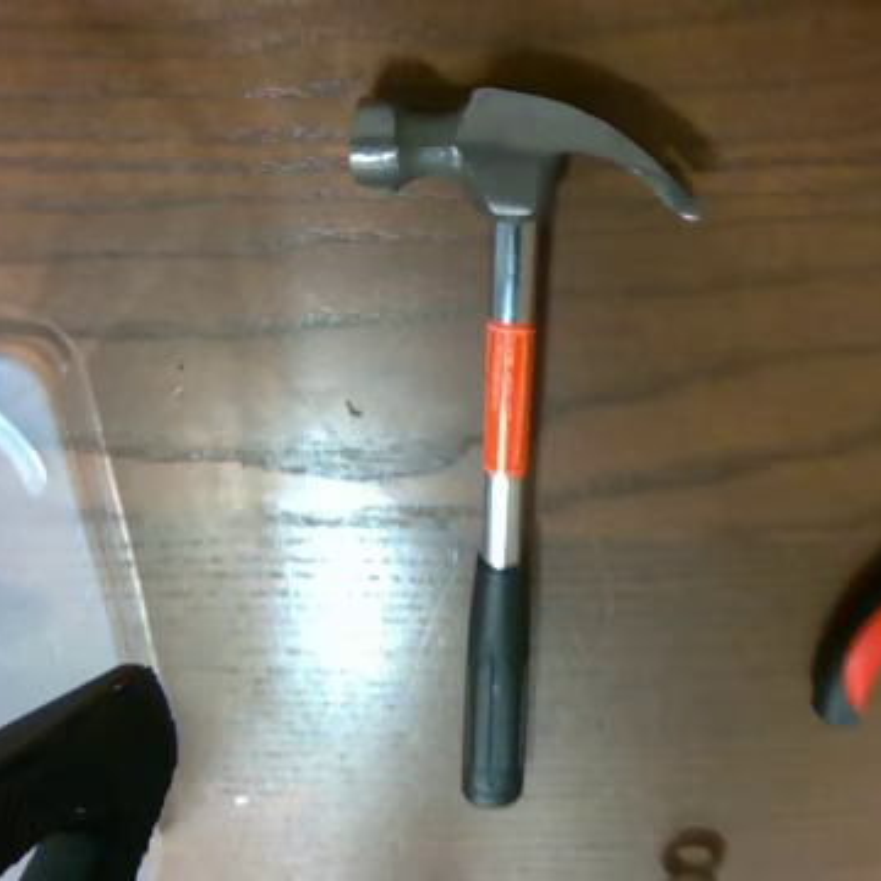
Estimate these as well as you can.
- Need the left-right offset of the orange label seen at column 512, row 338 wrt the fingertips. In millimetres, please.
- 4 millimeters left
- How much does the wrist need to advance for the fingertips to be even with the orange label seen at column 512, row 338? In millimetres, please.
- 84 millimeters
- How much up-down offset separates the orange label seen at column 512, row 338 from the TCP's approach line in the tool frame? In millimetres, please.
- 22 millimeters up
